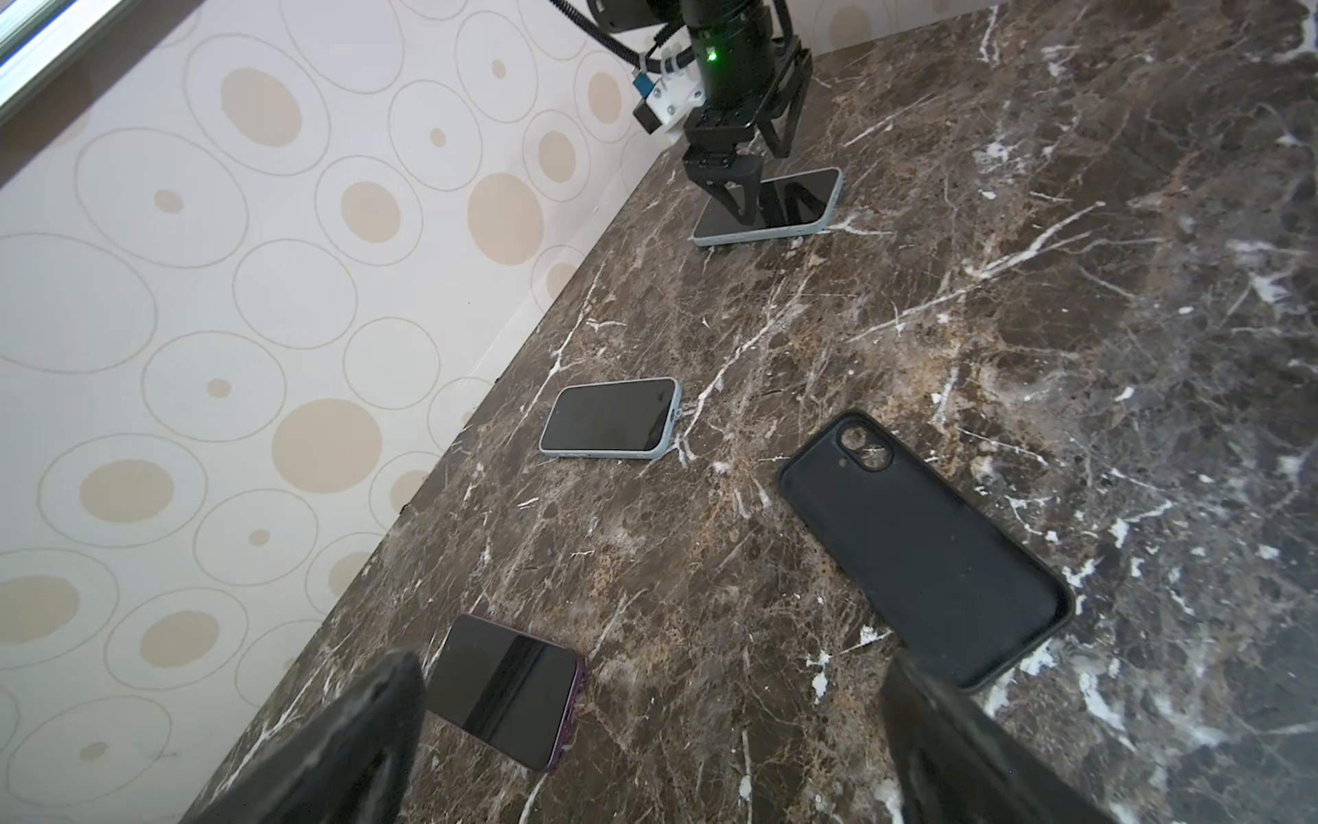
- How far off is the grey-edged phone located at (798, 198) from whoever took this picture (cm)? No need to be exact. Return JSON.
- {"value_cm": 45}
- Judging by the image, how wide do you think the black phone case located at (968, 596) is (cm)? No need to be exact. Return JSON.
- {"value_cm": 7}
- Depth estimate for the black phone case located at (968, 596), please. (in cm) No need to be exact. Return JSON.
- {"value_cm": 23}
